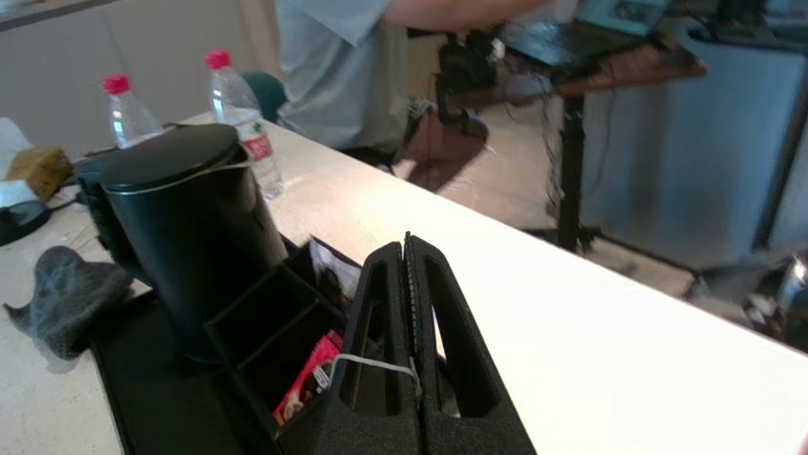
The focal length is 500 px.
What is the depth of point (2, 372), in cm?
54.3
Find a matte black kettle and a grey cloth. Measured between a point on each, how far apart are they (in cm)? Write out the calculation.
Matte black kettle: pixel (172, 193), depth ≈ 37.6 cm
Grey cloth: pixel (82, 287), depth ≈ 58.8 cm
Difference across the image ≈ 20.2 cm
Depth difference = 58.8 − 37.6 = 21.2 cm
Distance = √(difference across the image² + depth difference²) = √(20.2² + 21.2²) = 29.3 cm
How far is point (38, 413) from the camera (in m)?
0.476
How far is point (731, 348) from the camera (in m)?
0.365
